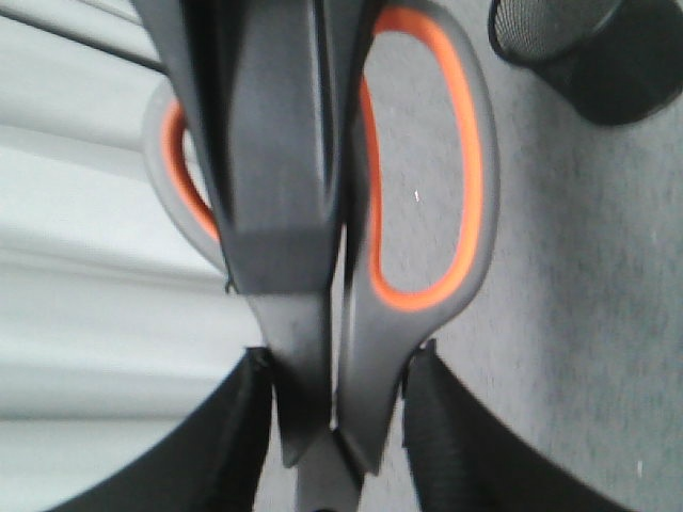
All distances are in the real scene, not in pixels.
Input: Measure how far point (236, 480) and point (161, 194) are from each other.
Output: around 5.4 cm
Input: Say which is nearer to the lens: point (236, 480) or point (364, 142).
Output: point (236, 480)
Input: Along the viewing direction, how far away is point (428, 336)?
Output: around 10.2 cm
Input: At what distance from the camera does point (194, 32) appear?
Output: around 8.0 cm
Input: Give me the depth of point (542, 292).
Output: around 35.8 cm
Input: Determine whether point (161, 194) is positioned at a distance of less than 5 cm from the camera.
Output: nope
